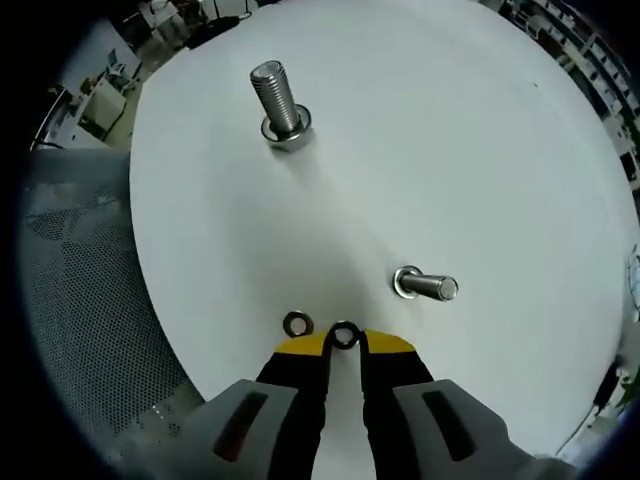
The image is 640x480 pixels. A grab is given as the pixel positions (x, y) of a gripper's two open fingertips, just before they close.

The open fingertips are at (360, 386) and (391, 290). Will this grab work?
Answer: No

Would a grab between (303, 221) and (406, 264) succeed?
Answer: No

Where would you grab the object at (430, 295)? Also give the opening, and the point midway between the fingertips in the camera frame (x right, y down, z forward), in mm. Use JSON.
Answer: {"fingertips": [[417, 315], [428, 253]], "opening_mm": 31, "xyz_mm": [43, 22, 95]}

